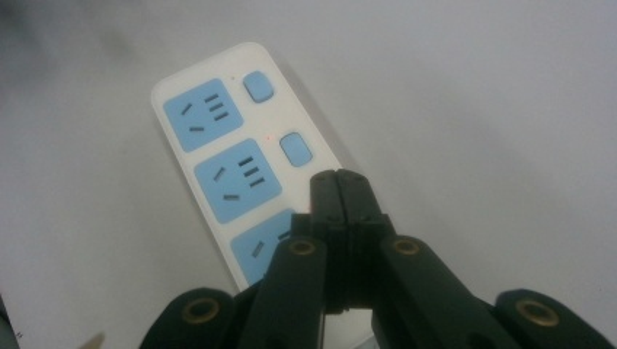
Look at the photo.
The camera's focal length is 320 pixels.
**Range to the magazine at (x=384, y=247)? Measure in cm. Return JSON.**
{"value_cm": null}

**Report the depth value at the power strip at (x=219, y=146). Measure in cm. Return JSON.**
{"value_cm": 16.0}

